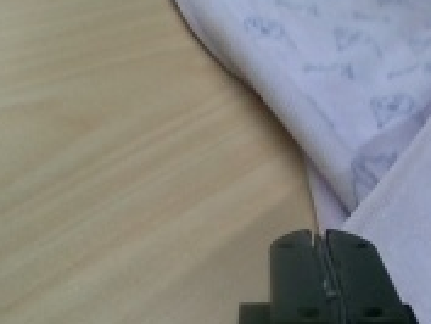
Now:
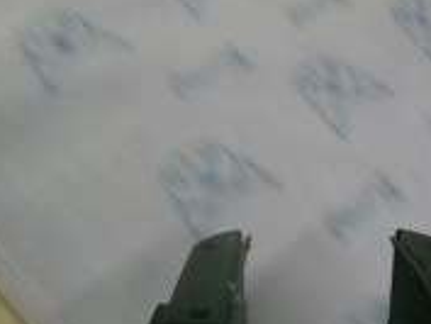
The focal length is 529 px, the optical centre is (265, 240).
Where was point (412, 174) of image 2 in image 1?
hidden
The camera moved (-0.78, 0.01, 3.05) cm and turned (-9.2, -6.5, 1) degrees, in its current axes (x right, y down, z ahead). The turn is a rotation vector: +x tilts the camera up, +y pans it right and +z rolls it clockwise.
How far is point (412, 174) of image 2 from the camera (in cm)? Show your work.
Same point in image 1: hidden, so can't triangulate
Depth ≈ 16.4 cm
